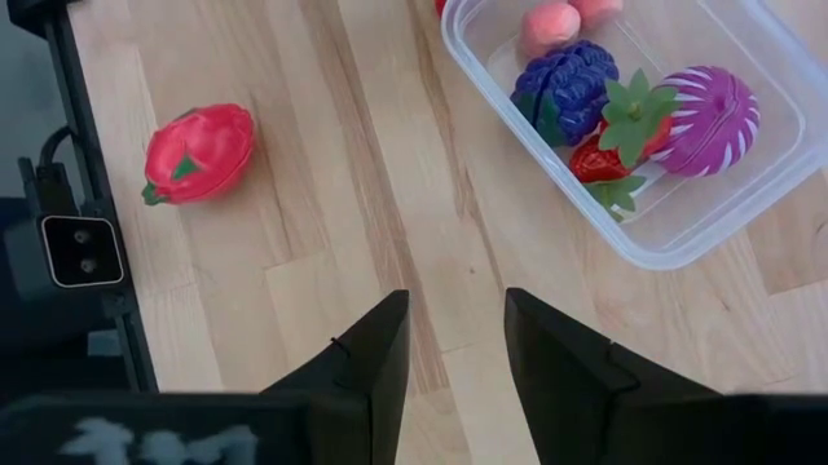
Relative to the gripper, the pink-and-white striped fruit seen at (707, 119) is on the right.
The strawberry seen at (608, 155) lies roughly 14.6 centimeters from the fingertips.
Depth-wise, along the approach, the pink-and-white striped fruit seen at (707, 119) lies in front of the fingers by 10.7 centimeters.
